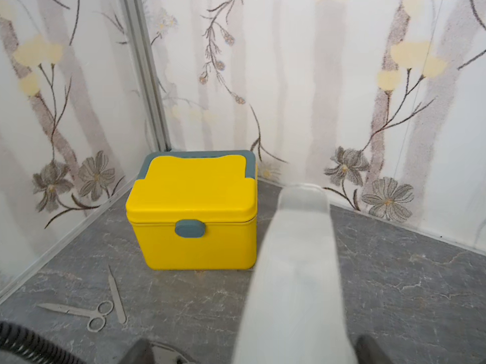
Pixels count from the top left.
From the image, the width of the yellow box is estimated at 20.9 centimeters.
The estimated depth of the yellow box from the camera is 55.2 centimeters.
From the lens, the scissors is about 58.6 centimeters away.
